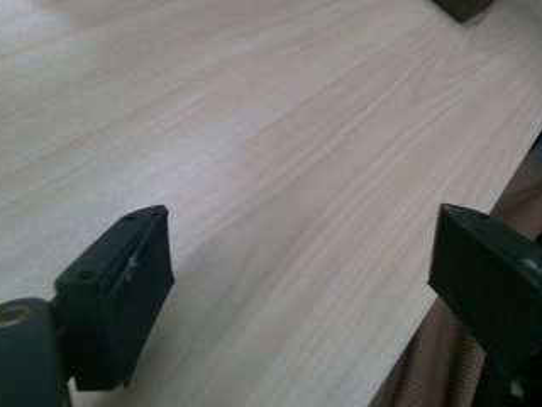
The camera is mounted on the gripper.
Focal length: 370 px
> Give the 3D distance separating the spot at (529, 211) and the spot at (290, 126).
That's roughly 216 mm.
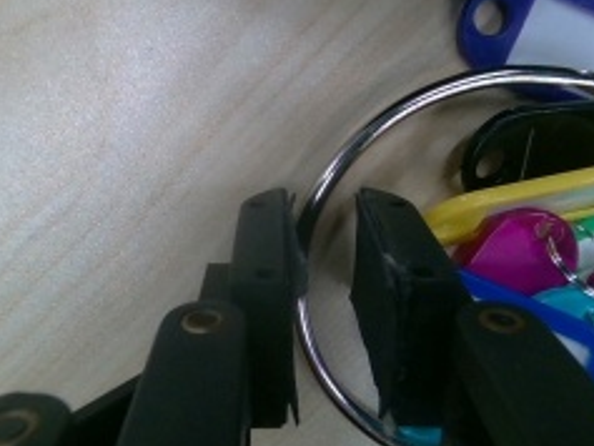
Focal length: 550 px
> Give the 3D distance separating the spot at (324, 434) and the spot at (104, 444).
That's roughly 66 mm.
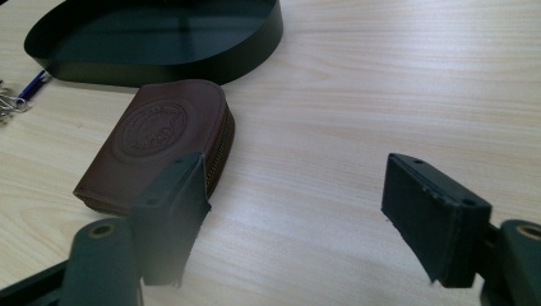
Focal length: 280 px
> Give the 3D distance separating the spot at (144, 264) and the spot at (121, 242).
That's roughly 16 mm.
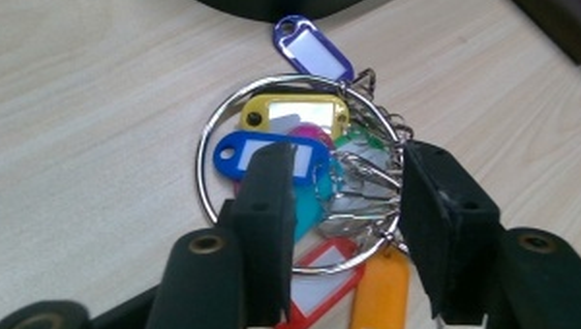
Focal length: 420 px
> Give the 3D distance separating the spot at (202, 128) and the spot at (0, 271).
That's roughly 85 mm.
